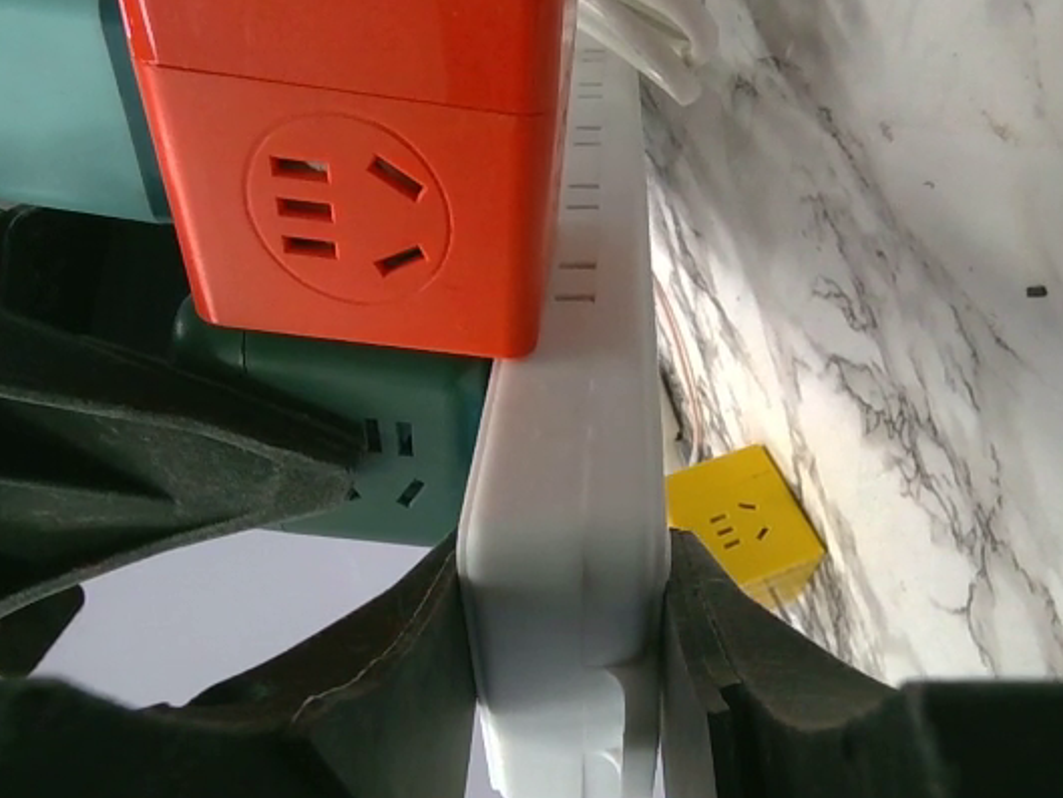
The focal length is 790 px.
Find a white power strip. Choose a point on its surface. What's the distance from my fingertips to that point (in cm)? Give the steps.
Where the fingertips would meet: at (580, 551), depth: about 14.9 cm
White power strip: at (561, 541), depth: about 11.1 cm
Ahead = object depth - fingertip depth = 11.1 - 14.9 = -3.8 cm
Right of the fingertips: about -0.1 cm
Down from the fingertips: about -0.6 cm
Distance = sqrt(ahead^2 + right^2 + down^2) = sqrt((-3.8)^2 + (-0.1)^2 + (-0.6)^2) = 3.8 cm
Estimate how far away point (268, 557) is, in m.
0.704
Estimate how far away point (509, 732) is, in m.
0.132
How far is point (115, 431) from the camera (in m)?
0.141
